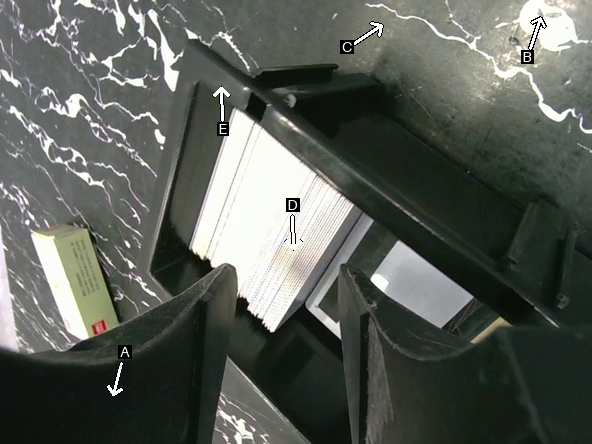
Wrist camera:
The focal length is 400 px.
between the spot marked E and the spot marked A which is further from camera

Of the spot marked E and the spot marked A, the one sitting further away is the spot marked E.

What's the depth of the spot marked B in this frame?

The picture puts the spot marked B at a depth of 13.6 centimeters.

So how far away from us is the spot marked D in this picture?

Relative to the camera, the spot marked D sits at a depth of 16.3 centimeters.

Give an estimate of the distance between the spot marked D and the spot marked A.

The Euclidean distance from the spot marked D to the spot marked A measures 11.2 centimeters.

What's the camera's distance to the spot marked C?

Along the camera's viewing axis, the spot marked C is 16.8 centimeters out.

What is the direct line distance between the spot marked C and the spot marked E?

The estimated distance from the spot marked E to the spot marked C is 8.3 centimeters.

